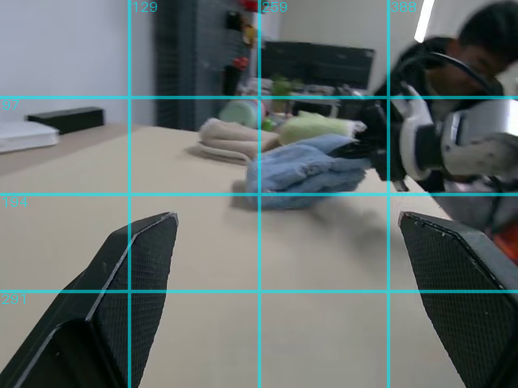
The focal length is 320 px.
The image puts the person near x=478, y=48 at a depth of 81 centimetres.
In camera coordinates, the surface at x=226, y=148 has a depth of 57 centimetres.
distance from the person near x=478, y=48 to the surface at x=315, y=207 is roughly 75 centimetres
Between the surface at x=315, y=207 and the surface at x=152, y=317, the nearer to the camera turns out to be the surface at x=152, y=317.
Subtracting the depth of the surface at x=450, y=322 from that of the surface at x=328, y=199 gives 35 centimetres.
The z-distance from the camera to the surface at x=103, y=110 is 72 centimetres.
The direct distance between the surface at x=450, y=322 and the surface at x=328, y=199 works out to 36 centimetres.
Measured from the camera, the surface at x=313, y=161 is 37 centimetres away.
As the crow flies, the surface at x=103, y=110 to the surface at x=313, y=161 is 57 centimetres.
